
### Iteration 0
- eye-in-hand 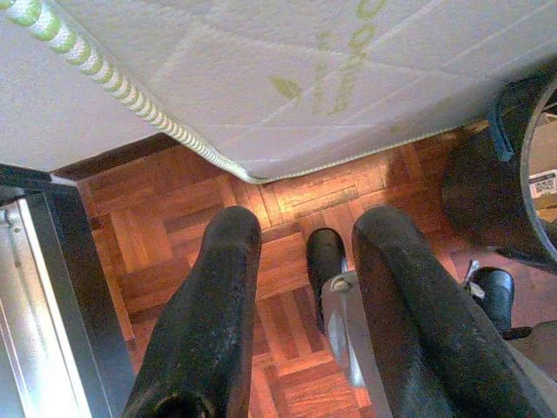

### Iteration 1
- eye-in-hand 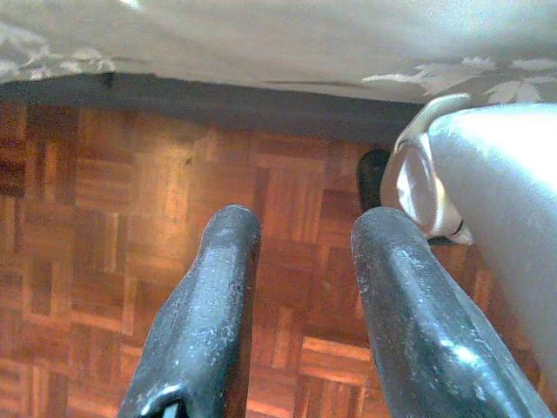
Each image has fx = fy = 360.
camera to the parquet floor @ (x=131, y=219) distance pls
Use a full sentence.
From the viewpoint of this photo, the parquet floor @ (x=131, y=219) is 71.1cm away.
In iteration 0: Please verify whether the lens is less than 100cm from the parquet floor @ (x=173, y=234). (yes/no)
yes
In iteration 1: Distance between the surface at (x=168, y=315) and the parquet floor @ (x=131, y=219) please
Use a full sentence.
The segment joining the surface at (x=168, y=315) and the parquet floor @ (x=131, y=219) has a length of 71.2cm.
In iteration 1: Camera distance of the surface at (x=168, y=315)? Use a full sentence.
Seen from the camera, the surface at (x=168, y=315) lies at a depth of 6.1cm.
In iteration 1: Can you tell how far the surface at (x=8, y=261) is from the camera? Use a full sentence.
Relative to the camera, the surface at (x=8, y=261) sits at a depth of 78.1cm.
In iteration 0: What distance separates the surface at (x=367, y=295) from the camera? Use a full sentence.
The distance from the camera to the surface at (x=367, y=295) is 9.3cm.
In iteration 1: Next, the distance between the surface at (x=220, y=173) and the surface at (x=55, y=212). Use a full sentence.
Measured point to point, the surface at (x=220, y=173) and the surface at (x=55, y=212) are 38.4cm apart.
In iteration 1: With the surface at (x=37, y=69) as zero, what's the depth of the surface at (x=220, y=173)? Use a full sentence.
Relative to the surface at (x=37, y=69), the surface at (x=220, y=173) is further back by 30.8cm.
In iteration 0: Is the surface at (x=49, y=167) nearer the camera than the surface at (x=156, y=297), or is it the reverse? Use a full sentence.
Looking at the surface at (x=49, y=167) and the surface at (x=156, y=297), the camera sits closer to the surface at (x=49, y=167).
